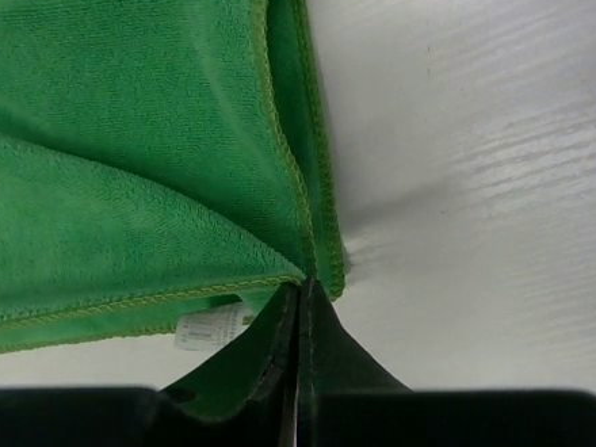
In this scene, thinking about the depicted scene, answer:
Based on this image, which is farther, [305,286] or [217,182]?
[217,182]

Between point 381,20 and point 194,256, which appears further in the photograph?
point 194,256

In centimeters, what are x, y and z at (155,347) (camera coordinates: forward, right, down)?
(23.3, -6.1, 5.3)

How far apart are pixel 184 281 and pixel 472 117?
11.5 centimetres

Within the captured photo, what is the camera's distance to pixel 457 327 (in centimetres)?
20.2

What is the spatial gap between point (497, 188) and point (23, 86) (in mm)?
175

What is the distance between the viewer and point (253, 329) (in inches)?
4.16

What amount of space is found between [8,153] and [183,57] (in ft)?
0.270

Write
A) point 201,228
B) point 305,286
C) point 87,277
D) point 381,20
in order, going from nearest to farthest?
point 305,286 < point 381,20 < point 201,228 < point 87,277

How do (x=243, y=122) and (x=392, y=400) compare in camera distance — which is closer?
(x=392, y=400)

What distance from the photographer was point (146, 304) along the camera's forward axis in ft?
0.657

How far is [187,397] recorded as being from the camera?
0.237 ft

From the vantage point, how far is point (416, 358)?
0.210m

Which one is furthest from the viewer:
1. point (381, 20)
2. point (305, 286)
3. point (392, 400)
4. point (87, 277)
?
point (87, 277)

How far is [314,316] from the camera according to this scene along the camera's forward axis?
112 mm

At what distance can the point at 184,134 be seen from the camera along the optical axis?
0.632ft

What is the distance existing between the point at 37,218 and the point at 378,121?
13.9cm

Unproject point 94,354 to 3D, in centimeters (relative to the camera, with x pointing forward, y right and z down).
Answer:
(24.0, -9.0, 5.8)

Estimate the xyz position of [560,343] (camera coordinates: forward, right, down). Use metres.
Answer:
(0.196, 0.099, 0.045)

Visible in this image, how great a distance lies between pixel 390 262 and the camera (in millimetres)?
198

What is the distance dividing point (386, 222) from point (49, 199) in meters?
0.130

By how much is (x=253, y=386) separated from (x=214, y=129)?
0.412 ft

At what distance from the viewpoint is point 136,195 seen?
0.198m
